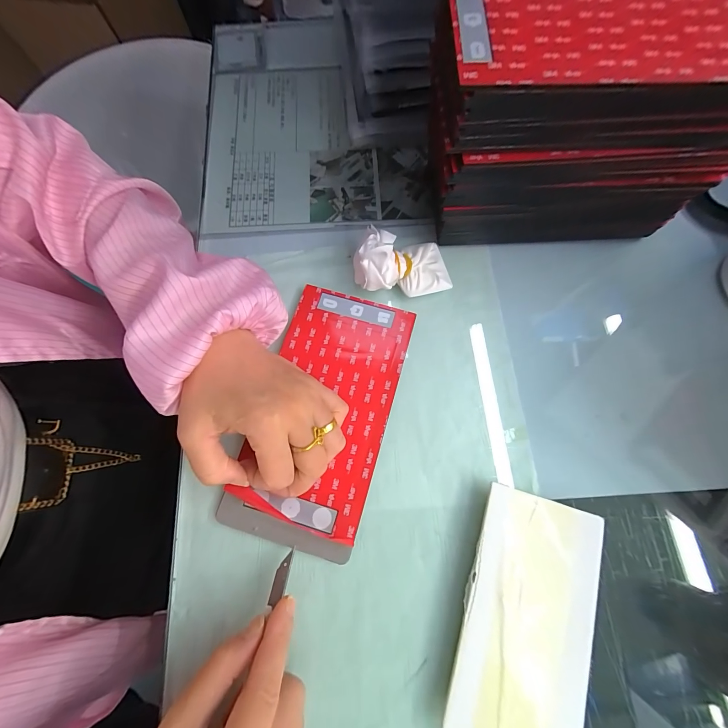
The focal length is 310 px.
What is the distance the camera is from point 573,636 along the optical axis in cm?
20.1

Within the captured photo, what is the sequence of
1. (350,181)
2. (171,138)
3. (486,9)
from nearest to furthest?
(486,9) < (350,181) < (171,138)

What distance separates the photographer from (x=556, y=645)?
200mm

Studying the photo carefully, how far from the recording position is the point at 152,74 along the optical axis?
0.70 metres

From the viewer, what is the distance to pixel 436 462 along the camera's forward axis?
0.798 feet

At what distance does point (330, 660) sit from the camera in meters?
0.21

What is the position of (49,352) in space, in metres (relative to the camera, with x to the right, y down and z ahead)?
(-0.222, -0.008, 0.219)

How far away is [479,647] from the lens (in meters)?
0.20

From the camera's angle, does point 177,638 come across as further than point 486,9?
Yes

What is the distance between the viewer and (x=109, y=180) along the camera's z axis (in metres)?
0.24

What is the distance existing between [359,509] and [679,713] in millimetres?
1380

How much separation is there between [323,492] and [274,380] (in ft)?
0.30

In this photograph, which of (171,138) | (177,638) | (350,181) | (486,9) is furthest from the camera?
(171,138)

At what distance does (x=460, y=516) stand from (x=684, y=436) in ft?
0.90

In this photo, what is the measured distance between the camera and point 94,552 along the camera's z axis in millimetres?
345

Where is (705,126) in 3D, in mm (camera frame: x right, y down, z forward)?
(214, -149, 195)

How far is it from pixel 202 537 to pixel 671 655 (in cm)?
139.6

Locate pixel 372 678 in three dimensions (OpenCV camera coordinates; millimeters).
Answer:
(5, 207, 205)

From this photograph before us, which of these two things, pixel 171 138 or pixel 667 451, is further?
pixel 171 138

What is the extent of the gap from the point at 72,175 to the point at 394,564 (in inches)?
14.86

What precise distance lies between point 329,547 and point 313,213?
29.0 cm

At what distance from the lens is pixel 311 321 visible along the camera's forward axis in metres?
0.27
